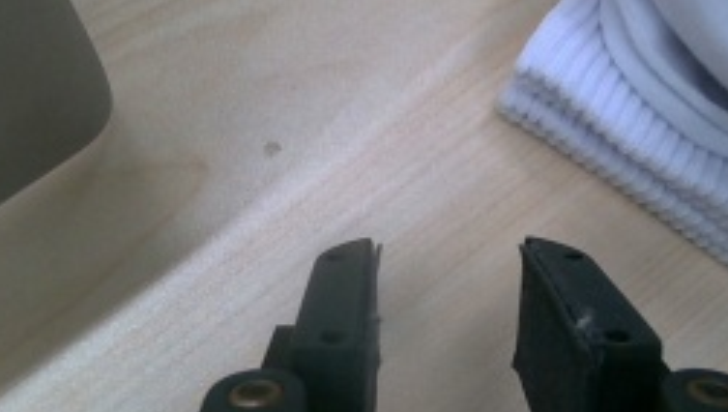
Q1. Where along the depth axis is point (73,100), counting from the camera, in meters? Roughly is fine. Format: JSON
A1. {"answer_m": 0.11}

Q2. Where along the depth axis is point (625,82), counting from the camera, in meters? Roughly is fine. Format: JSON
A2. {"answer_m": 0.13}

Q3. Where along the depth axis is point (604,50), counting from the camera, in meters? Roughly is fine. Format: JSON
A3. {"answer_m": 0.13}

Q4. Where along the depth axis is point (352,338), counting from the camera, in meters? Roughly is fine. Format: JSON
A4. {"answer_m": 0.07}

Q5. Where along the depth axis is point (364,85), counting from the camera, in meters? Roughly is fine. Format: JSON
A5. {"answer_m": 0.14}

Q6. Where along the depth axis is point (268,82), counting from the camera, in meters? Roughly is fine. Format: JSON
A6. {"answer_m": 0.14}

